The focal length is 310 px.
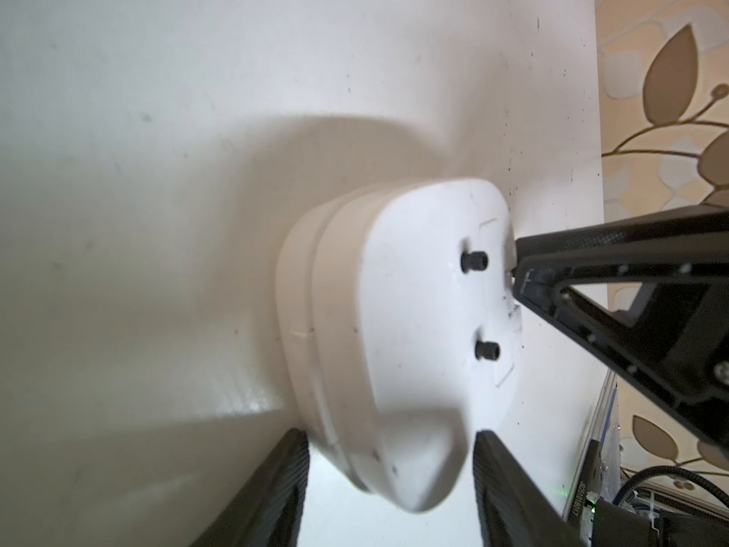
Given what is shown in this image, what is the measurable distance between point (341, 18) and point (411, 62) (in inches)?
1.40

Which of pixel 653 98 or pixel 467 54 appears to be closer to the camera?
pixel 467 54

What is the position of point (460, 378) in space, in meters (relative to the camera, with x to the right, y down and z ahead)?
(0.034, 0.035, 0.106)

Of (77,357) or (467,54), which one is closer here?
(77,357)

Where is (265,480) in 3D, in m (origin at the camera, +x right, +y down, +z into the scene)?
(-0.023, 0.045, 0.074)

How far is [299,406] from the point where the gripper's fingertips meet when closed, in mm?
31

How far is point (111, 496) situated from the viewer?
7.1cm

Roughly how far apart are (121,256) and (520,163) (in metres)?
0.225

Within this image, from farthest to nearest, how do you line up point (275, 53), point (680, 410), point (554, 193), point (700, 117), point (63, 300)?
point (700, 117) → point (554, 193) → point (680, 410) → point (275, 53) → point (63, 300)

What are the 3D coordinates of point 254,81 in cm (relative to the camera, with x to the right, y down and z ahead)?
(-2.8, -4.7, 8.2)

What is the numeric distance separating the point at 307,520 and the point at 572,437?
348 mm

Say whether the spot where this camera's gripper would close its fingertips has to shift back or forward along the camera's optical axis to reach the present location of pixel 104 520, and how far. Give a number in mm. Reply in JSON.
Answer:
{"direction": "back", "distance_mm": 25}

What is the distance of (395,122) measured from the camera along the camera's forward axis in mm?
117

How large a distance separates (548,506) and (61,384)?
0.101m

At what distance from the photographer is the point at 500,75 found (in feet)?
0.602

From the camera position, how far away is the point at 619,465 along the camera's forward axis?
1.896 feet

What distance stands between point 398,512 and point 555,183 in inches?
10.70

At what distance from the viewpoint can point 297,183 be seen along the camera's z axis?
0.092m

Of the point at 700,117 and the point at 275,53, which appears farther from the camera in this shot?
the point at 700,117

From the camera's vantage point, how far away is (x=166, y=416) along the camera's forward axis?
7.7 centimetres

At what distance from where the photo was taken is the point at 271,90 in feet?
0.279

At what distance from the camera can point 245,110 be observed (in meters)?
0.081

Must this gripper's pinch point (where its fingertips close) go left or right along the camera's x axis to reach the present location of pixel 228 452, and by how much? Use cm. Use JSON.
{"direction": "left", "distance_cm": 4.5}

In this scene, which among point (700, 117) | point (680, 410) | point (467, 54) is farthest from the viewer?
point (700, 117)

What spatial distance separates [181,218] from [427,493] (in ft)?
0.320

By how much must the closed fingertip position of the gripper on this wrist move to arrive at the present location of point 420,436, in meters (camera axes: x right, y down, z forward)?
(0.008, -0.005, -0.006)

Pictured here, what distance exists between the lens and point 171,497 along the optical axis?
0.256ft
